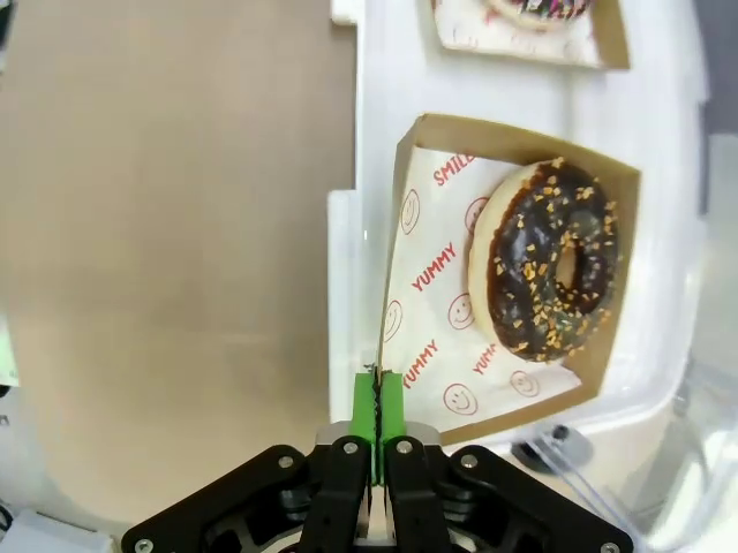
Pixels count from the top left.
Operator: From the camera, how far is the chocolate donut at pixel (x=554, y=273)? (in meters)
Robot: The distance from the camera to the chocolate donut at pixel (x=554, y=273) is 0.161 m.
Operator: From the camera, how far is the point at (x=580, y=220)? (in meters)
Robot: The distance from the camera to the point at (x=580, y=220) is 0.159 m.
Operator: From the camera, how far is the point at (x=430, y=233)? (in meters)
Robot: The distance from the camera to the point at (x=430, y=233) is 0.160 m.
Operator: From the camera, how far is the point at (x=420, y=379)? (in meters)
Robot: The distance from the camera to the point at (x=420, y=379) is 0.173 m.
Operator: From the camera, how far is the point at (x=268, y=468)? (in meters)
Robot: The distance from the camera to the point at (x=268, y=468) is 0.093 m.
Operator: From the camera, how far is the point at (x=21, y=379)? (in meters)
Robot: The distance from the camera to the point at (x=21, y=379) is 0.243 m.
